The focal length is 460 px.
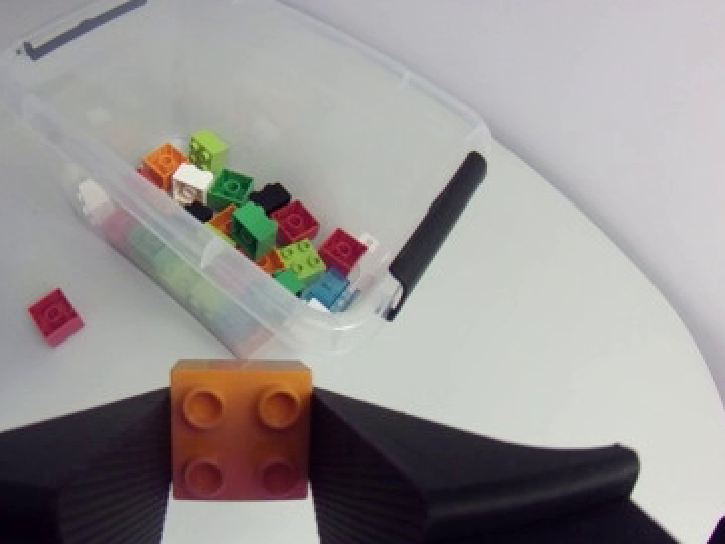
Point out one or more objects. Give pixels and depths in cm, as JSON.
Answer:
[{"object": "orange brick", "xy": [242, 428], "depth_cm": 8.9}, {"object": "container", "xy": [317, 47], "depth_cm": 29.1}]

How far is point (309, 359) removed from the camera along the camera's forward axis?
0.35 metres

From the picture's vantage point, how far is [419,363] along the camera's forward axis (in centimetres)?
38.1

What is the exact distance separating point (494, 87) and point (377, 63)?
317 mm

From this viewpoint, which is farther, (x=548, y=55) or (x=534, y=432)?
(x=548, y=55)

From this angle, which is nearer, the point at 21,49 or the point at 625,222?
the point at 21,49

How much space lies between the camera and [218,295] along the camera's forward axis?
0.823 feet

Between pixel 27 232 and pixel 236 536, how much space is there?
0.31 m

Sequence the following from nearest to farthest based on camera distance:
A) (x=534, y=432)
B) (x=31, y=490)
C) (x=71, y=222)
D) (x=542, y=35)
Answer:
(x=31, y=490) < (x=71, y=222) < (x=534, y=432) < (x=542, y=35)

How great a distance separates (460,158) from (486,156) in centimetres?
1.9

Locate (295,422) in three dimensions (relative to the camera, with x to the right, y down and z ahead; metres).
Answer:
(-0.013, 0.031, 0.092)

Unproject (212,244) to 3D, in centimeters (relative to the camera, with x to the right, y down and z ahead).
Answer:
(-6.0, -1.1, 17.8)

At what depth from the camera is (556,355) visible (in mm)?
434

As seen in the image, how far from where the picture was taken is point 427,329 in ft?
1.31

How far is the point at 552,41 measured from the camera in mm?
451

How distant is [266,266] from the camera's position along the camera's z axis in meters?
0.35

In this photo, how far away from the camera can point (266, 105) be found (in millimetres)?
342

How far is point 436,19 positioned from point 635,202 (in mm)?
340
